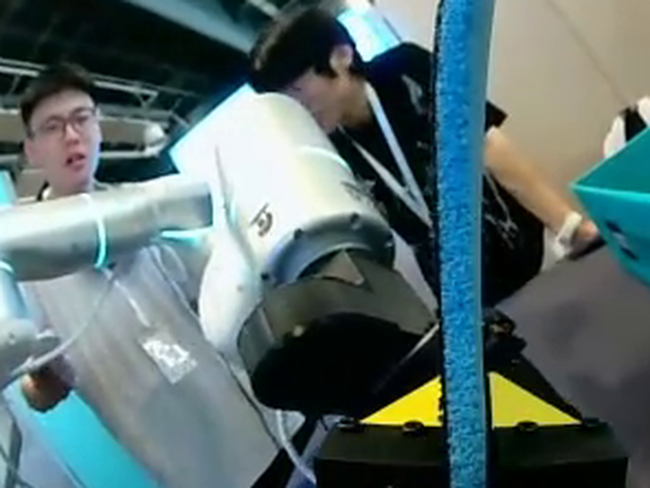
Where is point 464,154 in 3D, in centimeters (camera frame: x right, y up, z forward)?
(2.1, 1.3, 6.7)

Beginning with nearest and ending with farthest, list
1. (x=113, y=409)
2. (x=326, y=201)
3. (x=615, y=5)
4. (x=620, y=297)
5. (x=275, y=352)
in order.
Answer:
1. (x=275, y=352)
2. (x=326, y=201)
3. (x=620, y=297)
4. (x=113, y=409)
5. (x=615, y=5)

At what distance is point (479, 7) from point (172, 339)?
39.54 inches

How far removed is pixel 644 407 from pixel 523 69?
69.17 inches

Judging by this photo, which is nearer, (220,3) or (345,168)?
(345,168)

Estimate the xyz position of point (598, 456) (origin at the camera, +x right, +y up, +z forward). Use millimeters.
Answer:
(44, -38, 64)

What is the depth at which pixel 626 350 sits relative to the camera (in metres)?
0.38

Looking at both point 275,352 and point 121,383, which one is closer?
point 275,352

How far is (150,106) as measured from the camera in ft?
20.48

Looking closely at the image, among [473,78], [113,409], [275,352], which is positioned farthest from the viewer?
[113,409]

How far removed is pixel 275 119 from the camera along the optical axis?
359mm

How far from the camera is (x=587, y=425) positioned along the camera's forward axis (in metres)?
0.07

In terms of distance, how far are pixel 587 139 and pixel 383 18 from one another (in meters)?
1.05

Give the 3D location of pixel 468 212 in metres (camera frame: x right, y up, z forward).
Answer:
(0.022, 0.005, 0.068)

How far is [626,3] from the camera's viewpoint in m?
1.47

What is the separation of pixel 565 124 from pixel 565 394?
1.64 m

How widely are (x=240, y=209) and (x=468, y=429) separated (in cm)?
26.6

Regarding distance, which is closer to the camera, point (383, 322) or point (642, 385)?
point (383, 322)

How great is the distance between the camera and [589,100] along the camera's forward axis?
163.4 centimetres

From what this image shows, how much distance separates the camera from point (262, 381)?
19.6 centimetres

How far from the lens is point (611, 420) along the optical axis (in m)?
0.32

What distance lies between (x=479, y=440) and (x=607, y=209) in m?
0.45

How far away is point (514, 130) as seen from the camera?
178.0 cm
